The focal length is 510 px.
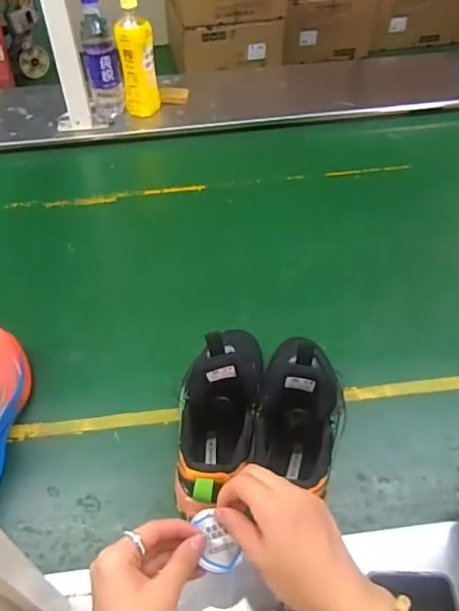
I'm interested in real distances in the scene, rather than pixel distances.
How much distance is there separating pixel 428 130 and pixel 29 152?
0.82m

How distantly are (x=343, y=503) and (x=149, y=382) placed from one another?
28.2cm

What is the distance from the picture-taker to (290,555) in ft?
1.15

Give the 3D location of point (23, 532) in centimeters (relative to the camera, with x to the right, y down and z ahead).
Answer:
(-21.2, 23.4, 51.0)

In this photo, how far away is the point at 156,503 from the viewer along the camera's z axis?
1.781 feet

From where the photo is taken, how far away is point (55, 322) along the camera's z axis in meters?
0.71

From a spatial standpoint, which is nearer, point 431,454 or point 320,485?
point 320,485

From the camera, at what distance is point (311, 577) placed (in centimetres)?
34.5

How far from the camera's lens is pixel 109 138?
3.502 feet

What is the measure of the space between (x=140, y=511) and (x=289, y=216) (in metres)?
0.52

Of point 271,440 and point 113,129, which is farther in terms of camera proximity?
point 113,129

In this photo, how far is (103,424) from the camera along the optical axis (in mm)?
597

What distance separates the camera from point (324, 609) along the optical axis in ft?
1.11

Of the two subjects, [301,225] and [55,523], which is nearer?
[55,523]

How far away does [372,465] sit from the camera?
0.57m

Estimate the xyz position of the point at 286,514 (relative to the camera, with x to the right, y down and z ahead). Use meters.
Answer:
(0.040, 0.148, 0.359)

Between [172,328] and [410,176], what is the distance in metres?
0.55

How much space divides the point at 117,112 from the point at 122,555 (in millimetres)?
951

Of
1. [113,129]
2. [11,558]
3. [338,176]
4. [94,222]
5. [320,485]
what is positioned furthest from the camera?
[113,129]

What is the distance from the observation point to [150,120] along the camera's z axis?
42.26 inches

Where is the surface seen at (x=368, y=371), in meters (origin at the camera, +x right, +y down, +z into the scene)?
(0.177, 0.084, 0.658)

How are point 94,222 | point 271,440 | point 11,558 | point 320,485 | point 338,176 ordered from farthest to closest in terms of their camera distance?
point 338,176
point 94,222
point 271,440
point 320,485
point 11,558

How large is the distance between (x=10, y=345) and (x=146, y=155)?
1.968 ft
